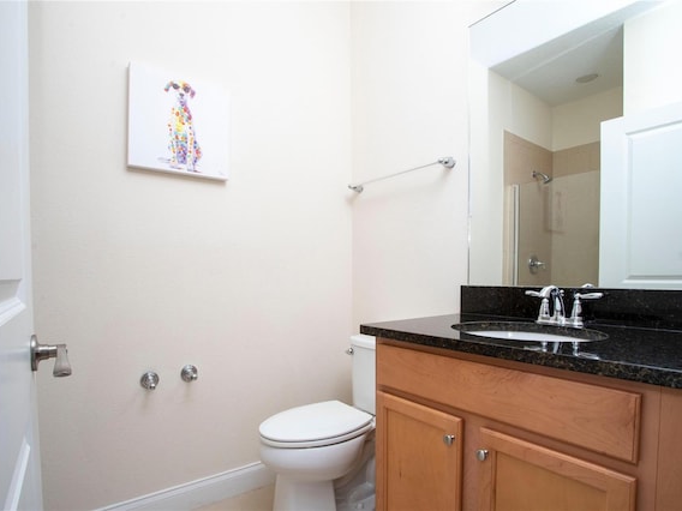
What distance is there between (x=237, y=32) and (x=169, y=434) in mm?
1814

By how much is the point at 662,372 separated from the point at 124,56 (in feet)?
6.19

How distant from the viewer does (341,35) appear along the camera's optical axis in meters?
2.06

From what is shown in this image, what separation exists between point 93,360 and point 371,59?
6.28 ft

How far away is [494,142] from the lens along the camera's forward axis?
4.73 feet

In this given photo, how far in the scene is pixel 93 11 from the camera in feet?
4.50

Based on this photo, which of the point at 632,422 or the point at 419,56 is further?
the point at 419,56

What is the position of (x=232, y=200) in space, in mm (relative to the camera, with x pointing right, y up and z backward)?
(-504, 253, -1683)

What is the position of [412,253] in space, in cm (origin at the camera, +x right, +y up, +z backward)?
(34, 1, -172)

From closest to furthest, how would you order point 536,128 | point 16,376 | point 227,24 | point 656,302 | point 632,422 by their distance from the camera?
point 16,376, point 632,422, point 656,302, point 536,128, point 227,24

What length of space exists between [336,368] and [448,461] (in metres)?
1.14

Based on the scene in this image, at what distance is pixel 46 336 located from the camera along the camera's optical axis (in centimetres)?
128

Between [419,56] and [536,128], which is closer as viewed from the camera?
[536,128]

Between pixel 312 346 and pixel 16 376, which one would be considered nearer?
pixel 16 376

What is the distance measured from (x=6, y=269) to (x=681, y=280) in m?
1.43

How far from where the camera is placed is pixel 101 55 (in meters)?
1.39

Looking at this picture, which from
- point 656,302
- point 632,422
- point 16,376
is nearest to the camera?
point 16,376

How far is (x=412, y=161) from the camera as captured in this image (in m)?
1.73

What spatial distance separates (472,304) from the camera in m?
1.46

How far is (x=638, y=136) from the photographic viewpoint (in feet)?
3.56

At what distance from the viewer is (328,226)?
6.56 feet

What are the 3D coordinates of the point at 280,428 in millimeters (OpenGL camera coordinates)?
(-226, -648, -1357)

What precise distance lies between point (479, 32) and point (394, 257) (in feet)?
3.31
